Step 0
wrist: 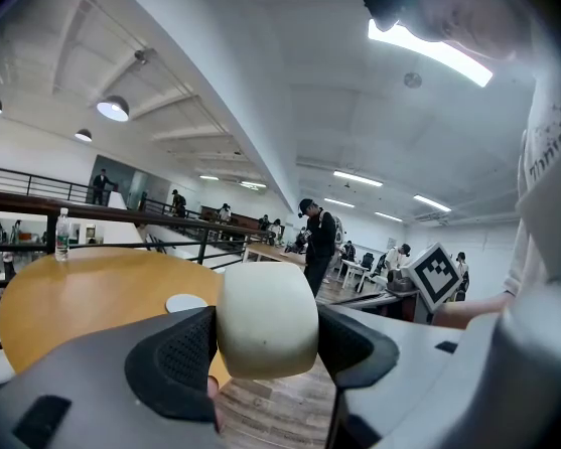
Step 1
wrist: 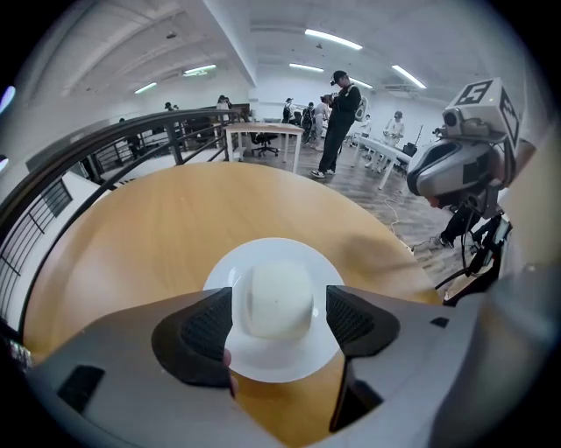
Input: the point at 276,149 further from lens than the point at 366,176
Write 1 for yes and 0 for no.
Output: 1
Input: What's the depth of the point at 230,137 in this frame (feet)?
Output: 5 ft
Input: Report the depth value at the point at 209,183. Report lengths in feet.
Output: 1 ft
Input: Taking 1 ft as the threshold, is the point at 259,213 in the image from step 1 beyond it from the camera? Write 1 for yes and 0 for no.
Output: 0
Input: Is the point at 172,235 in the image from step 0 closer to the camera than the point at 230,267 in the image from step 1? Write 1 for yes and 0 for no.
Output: 0
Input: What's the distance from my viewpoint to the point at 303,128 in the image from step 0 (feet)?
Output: 11 ft
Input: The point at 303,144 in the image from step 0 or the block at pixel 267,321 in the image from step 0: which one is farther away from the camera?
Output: The point at 303,144 in the image from step 0
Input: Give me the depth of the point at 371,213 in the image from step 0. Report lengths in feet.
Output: 22 ft
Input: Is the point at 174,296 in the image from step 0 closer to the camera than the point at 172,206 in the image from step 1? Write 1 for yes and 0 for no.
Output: 0
